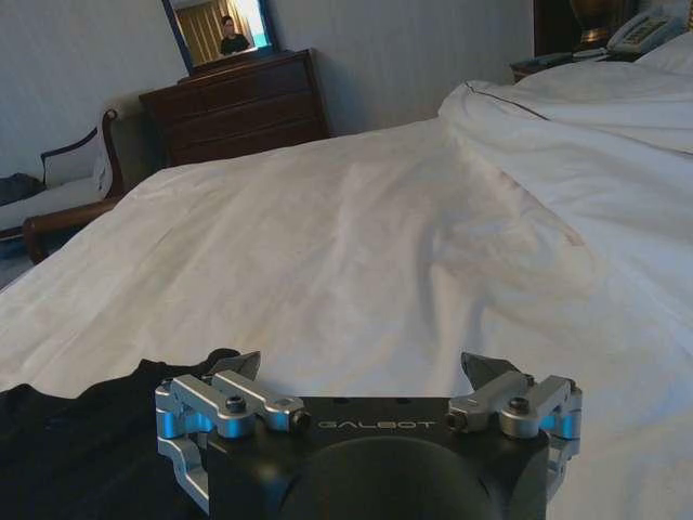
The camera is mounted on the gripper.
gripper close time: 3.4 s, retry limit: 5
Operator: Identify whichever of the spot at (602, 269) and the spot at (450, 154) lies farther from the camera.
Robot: The spot at (450, 154), by depth.
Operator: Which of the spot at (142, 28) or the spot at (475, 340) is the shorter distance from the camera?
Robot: Closer: the spot at (475, 340)
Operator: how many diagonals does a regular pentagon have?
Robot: five
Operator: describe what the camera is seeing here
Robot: A gripper is held over a bed with white bedding and some black cloth on it, with a wooden dresser, a mirror and a chair in the background.
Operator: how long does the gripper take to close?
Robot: The gripper takes 3.4 s to close.
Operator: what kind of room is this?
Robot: a bedroom, possibly a hotel room
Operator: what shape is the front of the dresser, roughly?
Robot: The dresser front is roughly rectangular.
